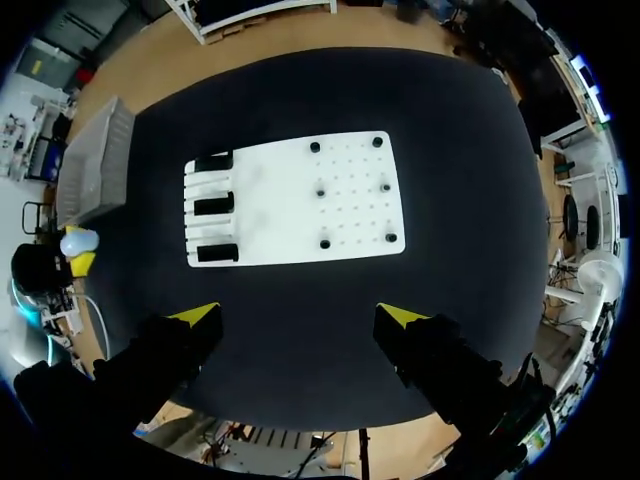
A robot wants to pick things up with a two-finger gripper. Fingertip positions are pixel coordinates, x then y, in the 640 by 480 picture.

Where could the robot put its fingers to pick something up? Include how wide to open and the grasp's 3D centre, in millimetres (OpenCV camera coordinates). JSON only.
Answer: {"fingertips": [[220, 191], [221, 222]], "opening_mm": 41, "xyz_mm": [-112, -35, 260]}

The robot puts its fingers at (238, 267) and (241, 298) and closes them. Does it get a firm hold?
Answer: No

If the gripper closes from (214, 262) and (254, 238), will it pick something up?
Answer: No

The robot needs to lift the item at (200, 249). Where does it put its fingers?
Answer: [[222, 236], [226, 267]]

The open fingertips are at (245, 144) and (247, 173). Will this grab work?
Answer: No

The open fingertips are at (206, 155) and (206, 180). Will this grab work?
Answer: Yes

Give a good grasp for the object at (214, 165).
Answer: [[218, 151], [218, 180]]

